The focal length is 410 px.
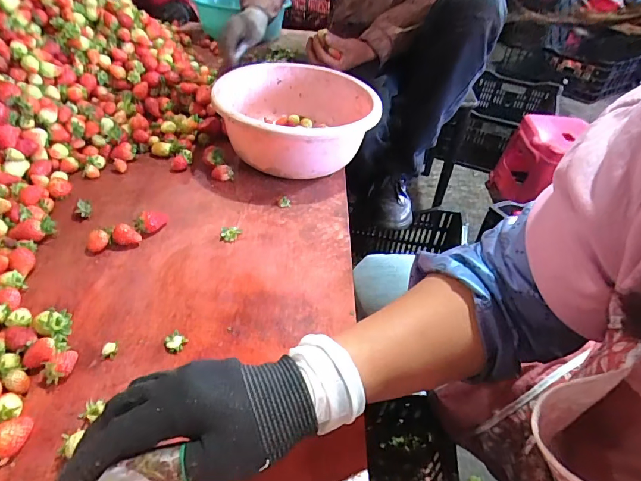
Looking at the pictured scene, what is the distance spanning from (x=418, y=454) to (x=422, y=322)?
1.389 ft

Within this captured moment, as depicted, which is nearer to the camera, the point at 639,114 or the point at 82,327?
the point at 639,114

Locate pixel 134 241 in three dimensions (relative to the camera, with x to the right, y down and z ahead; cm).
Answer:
(-23.0, 0.2, 49.3)

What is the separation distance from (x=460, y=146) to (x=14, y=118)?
4.408 ft

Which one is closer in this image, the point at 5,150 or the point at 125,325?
the point at 125,325

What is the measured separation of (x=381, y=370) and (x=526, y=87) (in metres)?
1.929

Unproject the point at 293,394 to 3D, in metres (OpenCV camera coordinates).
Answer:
(-0.017, 0.095, 0.250)

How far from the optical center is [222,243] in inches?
20.42

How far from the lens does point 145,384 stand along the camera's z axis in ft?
0.831

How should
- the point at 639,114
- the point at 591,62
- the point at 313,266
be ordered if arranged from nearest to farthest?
the point at 639,114 < the point at 313,266 < the point at 591,62

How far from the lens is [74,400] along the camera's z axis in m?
0.341

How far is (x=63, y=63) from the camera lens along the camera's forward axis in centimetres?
64.1

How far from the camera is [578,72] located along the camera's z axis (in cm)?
219.3

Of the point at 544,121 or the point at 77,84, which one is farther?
the point at 544,121

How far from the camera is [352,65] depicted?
2.966 ft

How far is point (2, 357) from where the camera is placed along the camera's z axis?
340 mm

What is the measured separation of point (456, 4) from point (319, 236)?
581 mm

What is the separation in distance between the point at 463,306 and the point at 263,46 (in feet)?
3.336

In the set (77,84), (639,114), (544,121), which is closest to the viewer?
(639,114)

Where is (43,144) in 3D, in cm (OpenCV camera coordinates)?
(-40.4, -13.9, 57.5)

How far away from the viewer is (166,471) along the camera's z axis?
8.64 inches

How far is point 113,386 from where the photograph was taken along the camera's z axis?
35.3 centimetres

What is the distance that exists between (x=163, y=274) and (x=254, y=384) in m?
0.261
